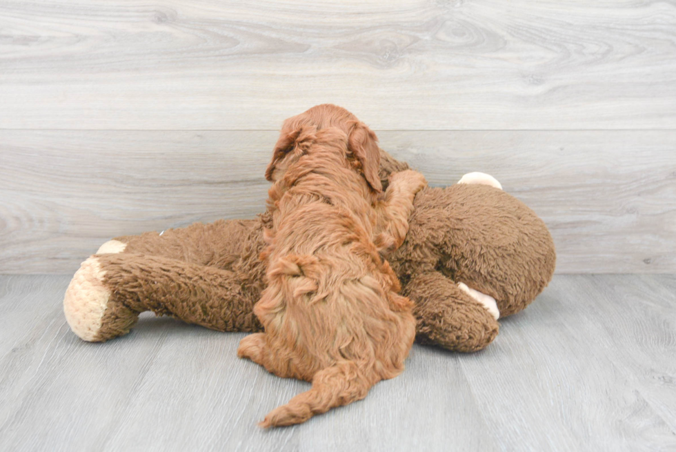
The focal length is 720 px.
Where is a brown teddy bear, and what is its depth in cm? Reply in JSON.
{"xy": [225, 269], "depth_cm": 95.5}
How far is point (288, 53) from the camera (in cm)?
102.8
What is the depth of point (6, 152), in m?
1.075
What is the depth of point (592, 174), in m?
1.085
